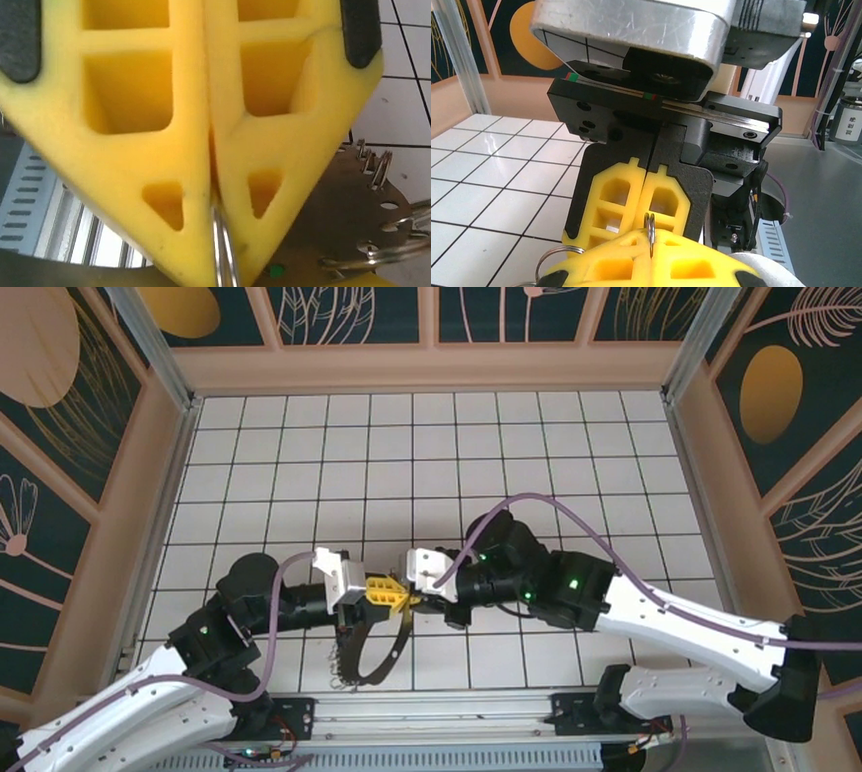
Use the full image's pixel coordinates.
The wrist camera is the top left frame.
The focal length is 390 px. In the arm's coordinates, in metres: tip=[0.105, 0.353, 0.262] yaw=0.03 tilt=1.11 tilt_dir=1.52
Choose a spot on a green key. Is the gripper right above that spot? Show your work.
Green key: at (275, 271)
Going straight down, the gripper lands at: (278, 269)
Gap right in the picture ≈ -0.004 m
Gap up in the picture ≈ -0.006 m
Picture right, in the arm's axes = (cos(yaw), sin(yaw)) = (cos(0.03), sin(0.03)) = (1.000, 0.030)
Picture up, in the arm's axes = (-sin(yaw), cos(yaw)) = (-0.030, 1.000)
Move = gap right · picture right + gap up · picture up = -0.004 · (1.000, 0.030) + (-0.006) · (-0.030, 1.000) = (-0.004, -0.006) m
Target = tip + move = (0.105, 0.353) + (-0.004, -0.006) = (0.101, 0.347) m
Length of the move = √((-0.004)² + (-0.006)²) = 0.007 m
Lined up (within 0.02 m)? 0.007 < 0.02, so yes
